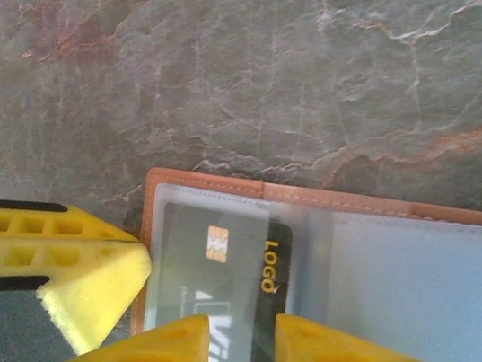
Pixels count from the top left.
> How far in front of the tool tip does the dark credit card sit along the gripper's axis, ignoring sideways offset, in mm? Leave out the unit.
27
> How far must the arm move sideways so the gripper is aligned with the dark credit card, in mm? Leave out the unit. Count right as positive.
-6
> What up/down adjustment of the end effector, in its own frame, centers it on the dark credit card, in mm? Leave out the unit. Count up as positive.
5
